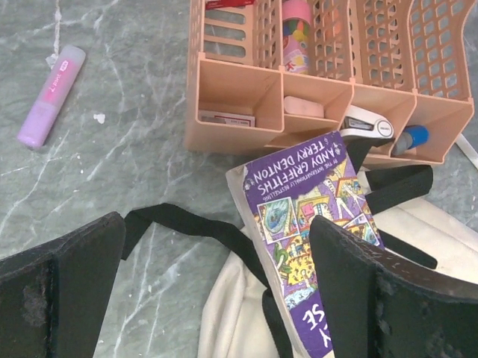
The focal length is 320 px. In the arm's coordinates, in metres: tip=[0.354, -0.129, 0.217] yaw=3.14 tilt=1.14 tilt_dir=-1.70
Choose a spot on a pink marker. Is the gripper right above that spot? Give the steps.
Pink marker: at (48, 104)
Spot straight below the gripper: (173, 241)
Offset right in the picture ≈ -0.133 m
Offset up in the picture ≈ 0.133 m
Picture right, in the arm's axes = (cos(yaw), sin(yaw)) = (cos(3.14), sin(3.14)) = (-1.000, 0.002)
Picture up, in the arm's axes = (-sin(yaw), cos(yaw)) = (-0.002, -1.000)
Move = offset right · picture right + offset up · picture up = -0.133 · (-1.000, 0.002) + 0.133 · (-0.002, -1.000) = (0.133, -0.133) m
New position = tip + move = (0.354, -0.129) + (0.133, -0.133) = (0.487, -0.262) m
Length of the move = √(0.133² + (-0.133)²) = 0.188 m
Lined up (within 0.02 m)? 0.188 ≥ 0.02, so no
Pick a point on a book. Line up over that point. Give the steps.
Book: at (294, 186)
Spot straight below the gripper: (173, 241)
Offset right in the picture ≈ 0.112 m
Offset up in the picture ≈ 0.055 m
Picture right, in the arm's axes = (cos(yaw), sin(yaw)) = (cos(3.14), sin(3.14)) = (-1.000, 0.002)
Picture up, in the arm's axes = (-sin(yaw), cos(yaw)) = (-0.002, -1.000)
Move = offset right · picture right + offset up · picture up = 0.112 · (-1.000, 0.002) + 0.055 · (-0.002, -1.000) = (-0.112, -0.055) m
New position = tip + move = (0.354, -0.129) + (-0.112, -0.055) = (0.242, -0.184) m
Length of the move = √((-0.112)² + (-0.055)²) = 0.125 m
Lined up to begin with (within 0.02 m)? 0.125 ≥ 0.02, so no
